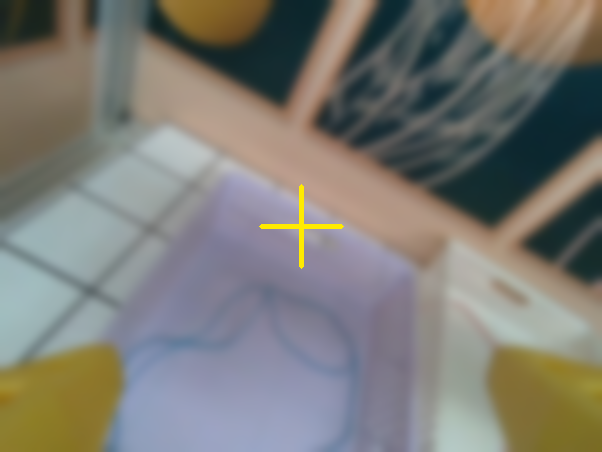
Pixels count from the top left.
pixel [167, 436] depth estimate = 0.297 meters
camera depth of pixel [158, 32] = 0.495 meters
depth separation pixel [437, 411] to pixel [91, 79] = 0.171 meters
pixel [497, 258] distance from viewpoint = 0.570 meters
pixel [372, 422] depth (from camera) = 0.360 meters
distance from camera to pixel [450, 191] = 0.525 meters
